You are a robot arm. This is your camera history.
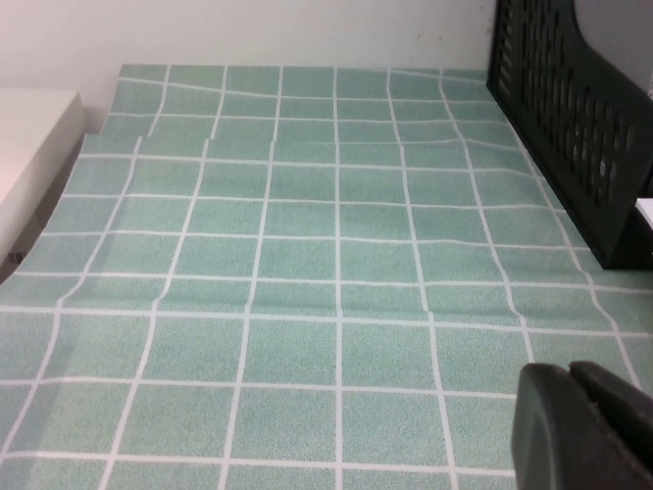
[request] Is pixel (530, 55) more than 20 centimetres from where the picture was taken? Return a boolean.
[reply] True
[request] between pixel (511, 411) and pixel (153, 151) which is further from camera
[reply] Pixel (153, 151)
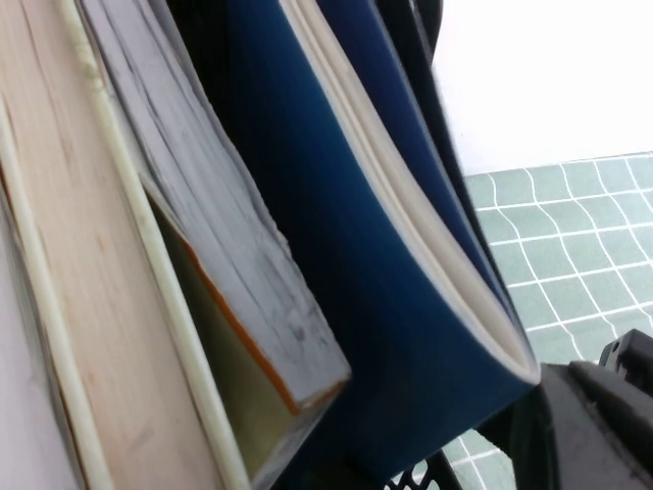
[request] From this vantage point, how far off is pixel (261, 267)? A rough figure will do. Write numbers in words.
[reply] Thirteen centimetres
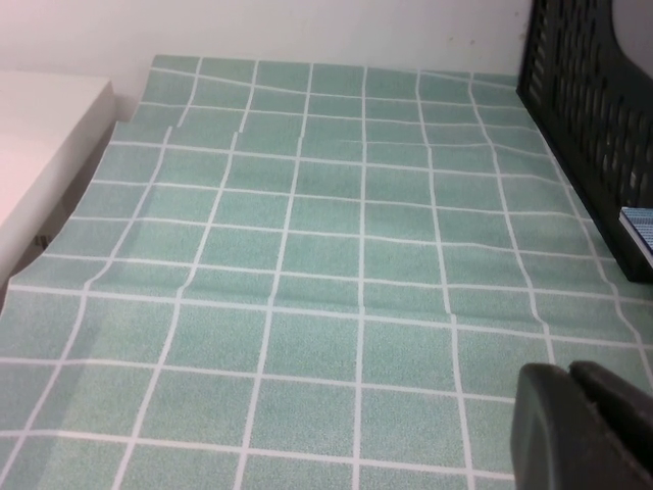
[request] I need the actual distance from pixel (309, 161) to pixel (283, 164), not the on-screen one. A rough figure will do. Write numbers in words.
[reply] Two centimetres
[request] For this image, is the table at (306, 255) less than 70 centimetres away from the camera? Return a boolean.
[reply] True
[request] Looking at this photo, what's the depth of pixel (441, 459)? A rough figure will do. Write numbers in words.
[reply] Twenty-seven centimetres
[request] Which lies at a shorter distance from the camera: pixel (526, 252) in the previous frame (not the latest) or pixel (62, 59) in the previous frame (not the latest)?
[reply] Pixel (62, 59) in the previous frame (not the latest)
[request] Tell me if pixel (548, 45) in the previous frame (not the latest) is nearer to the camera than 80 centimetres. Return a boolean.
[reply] True
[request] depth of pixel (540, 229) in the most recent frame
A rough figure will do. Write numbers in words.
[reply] Forty centimetres
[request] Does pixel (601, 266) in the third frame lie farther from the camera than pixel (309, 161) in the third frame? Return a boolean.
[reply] False
